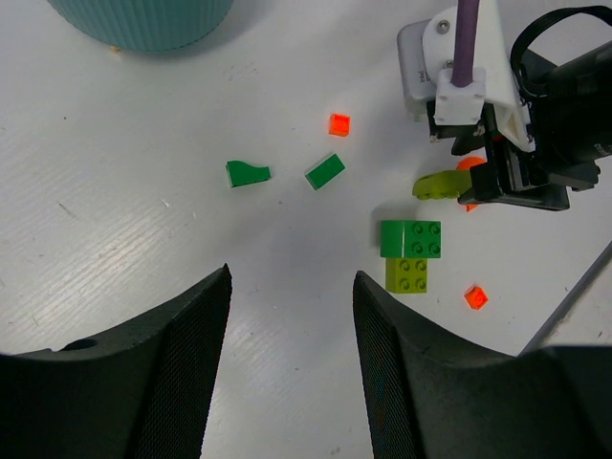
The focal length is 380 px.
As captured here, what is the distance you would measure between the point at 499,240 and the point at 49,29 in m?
0.429

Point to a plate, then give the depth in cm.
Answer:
(325, 171), 31.9 cm

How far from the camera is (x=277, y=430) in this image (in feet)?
1.025

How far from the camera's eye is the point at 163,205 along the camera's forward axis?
290 mm

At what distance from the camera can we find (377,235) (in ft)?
1.116

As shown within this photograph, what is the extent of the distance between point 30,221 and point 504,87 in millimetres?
309

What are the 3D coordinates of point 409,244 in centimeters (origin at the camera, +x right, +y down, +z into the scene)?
(8.6, 1.0, 30.6)

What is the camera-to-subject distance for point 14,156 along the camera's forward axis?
263 millimetres

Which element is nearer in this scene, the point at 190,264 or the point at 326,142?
the point at 190,264

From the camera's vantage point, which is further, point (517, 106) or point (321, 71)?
point (321, 71)

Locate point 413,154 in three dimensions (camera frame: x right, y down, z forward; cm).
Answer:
(10.3, -7.3, 35.2)

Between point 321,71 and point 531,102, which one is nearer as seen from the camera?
point 531,102

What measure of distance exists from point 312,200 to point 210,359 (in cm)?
21.5

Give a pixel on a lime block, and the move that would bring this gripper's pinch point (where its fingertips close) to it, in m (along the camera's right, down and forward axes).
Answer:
(406, 273), offset (0.095, 0.019, 0.177)

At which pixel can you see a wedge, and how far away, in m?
(248,174), 0.296 m

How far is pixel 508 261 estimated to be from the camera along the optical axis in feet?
1.247

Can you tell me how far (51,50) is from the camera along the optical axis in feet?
0.887

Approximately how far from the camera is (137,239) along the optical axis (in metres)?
0.285

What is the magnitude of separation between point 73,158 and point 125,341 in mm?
250

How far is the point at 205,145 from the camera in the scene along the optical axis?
0.300 m
